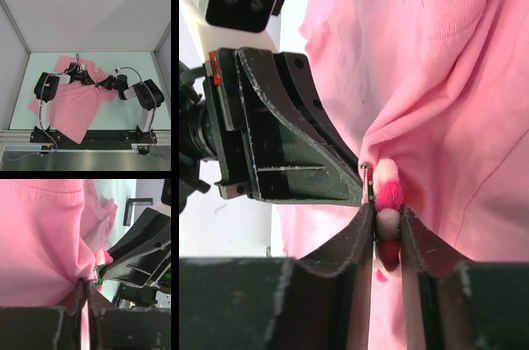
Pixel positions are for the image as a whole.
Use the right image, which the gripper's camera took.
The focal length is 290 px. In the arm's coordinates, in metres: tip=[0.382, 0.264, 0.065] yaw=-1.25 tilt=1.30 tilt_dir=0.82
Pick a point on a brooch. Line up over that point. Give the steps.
Brooch: pixel (386, 193)
Spot straight below the gripper: (445, 208)
Offset right in the image ~ 0.014 m (as if seen from straight overhead; perspective puts the point's pixel left of the landing spot)
Offset up in the image ~ 0.007 m
Image right, in the arm's axes = (cos(yaw), sin(yaw)) = (cos(-1.25), sin(-1.25)) = (0.315, -0.949)
Image up, in the arm's axes = (-sin(yaw), cos(yaw)) = (0.949, 0.315)
Move = offset right * image right + offset up * image up = 0.014 * (0.315, -0.949) + 0.007 * (0.949, 0.315) = (0.011, -0.011) m
Target = tip + move = (0.382, 0.264) + (0.011, -0.011) = (0.393, 0.253) m
Distance to move = sqrt(0.011**2 + (-0.011)**2) = 0.016 m
Lined up already (within 0.02 m)? 0.016 < 0.02, so yes
